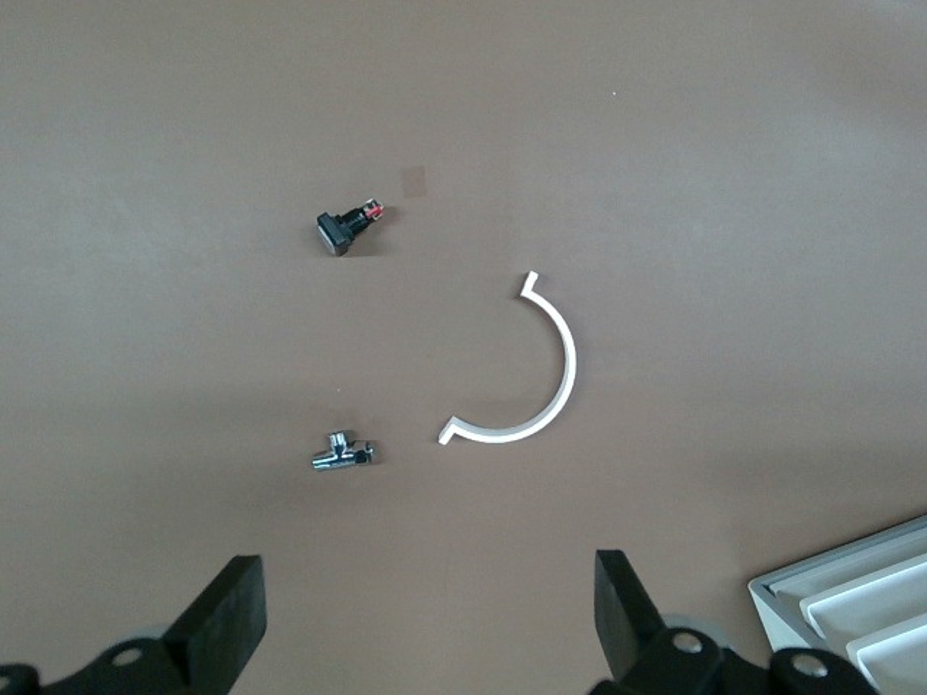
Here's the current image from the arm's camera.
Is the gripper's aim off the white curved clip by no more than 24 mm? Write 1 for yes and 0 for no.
0
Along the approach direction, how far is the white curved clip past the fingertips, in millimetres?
400
